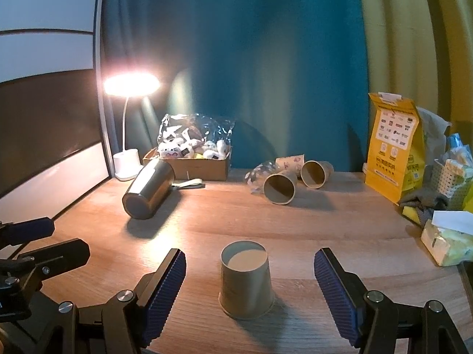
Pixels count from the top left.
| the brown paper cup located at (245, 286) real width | 57 mm |
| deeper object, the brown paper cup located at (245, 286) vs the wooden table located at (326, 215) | the wooden table |
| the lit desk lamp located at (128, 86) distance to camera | 512 mm |
